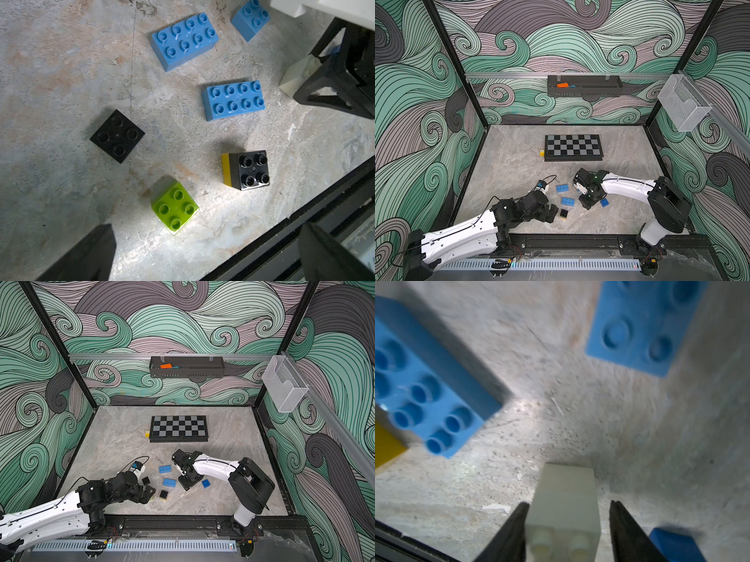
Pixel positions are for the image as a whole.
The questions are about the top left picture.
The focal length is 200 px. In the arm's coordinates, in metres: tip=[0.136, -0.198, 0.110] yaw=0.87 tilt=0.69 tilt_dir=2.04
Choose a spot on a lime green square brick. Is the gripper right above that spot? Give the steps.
Lime green square brick: at (175, 209)
Spot straight below the gripper: (177, 198)
Error right in the picture ≈ -0.001 m
Error up in the picture ≈ -0.009 m
Picture right, in the arm's axes = (cos(yaw), sin(yaw)) = (cos(0.87), sin(0.87)) = (0.645, 0.764)
Picture up, in the arm's axes = (-sin(yaw), cos(yaw)) = (-0.764, 0.645)
Move = error right * picture right + error up * picture up = -0.001 * (0.645, 0.764) + (-0.009) * (-0.764, 0.645) = (0.006, -0.007) m
New position = tip + move = (0.136, -0.198) + (0.006, -0.007) = (0.142, -0.205) m
Length of the move = sqrt(0.006^2 + (-0.007)^2) = 0.009 m
Lined up (within 0.02 m)? 0.009 < 0.02, so yes
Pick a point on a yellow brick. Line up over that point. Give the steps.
Yellow brick: at (227, 170)
Spot straight below the gripper: (177, 198)
Error right in the picture ≈ 0.052 m
Error up in the picture ≈ 0.020 m
Picture right, in the arm's axes = (cos(yaw), sin(yaw)) = (cos(0.87), sin(0.87)) = (0.645, 0.764)
Picture up, in the arm's axes = (-sin(yaw), cos(yaw)) = (-0.764, 0.645)
Move = error right * picture right + error up * picture up = 0.052 * (0.645, 0.764) + 0.020 * (-0.764, 0.645) = (0.018, 0.053) m
New position = tip + move = (0.136, -0.198) + (0.018, 0.053) = (0.154, -0.145) m
Length of the move = sqrt(0.018^2 + 0.053^2) = 0.056 m
Lined up before the move (within 0.02 m)? 0.056 >= 0.02, so no
